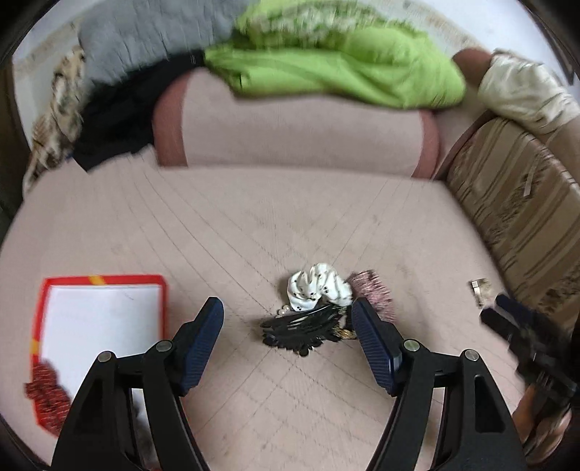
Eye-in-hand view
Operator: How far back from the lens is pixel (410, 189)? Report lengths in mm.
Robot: roughly 536 mm
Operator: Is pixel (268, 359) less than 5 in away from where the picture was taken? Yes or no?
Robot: no
